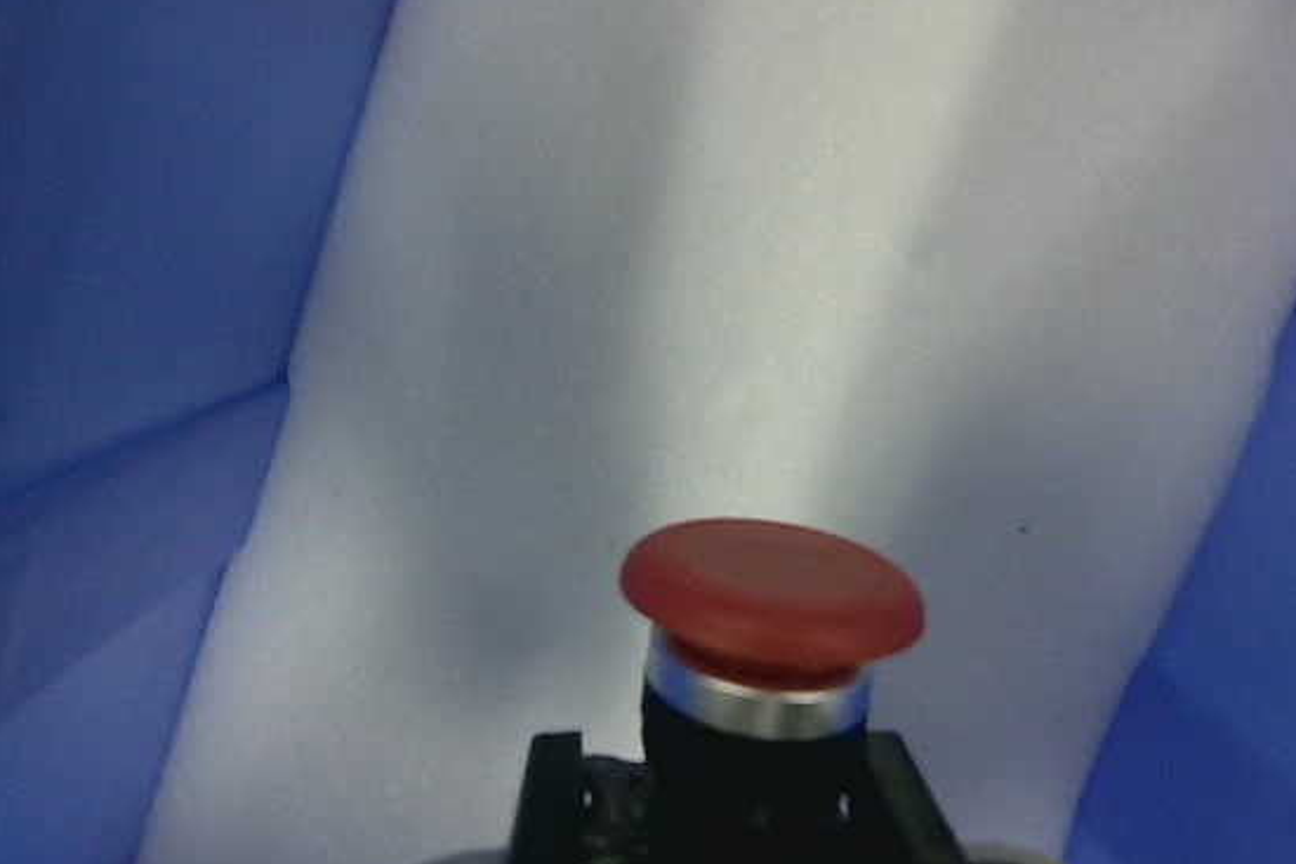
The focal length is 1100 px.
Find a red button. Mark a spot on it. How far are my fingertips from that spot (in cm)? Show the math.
Where the fingertips would meet: pixel (714, 796), depth ~ 16.0 cm
Red button: pixel (774, 603), depth ~ 14.1 cm
Ahead = object depth - fingertip depth = 14.1 - 16.0 = -1.9 cm
Right of the fingertips ~ 0.6 cm
Down from the fingertips ~ -3.2 cm
Straight-line distance = sqrt(ahead**2 + right**2 + down**2) = sqrt((-1.9)**2 + 0.6**2 + (-3.2)**2) = 3.8 cm
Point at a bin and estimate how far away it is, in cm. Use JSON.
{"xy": [128, 31], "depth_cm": 11.8}
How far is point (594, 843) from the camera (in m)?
0.135
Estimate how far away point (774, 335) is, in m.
0.206
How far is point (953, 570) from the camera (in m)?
0.213
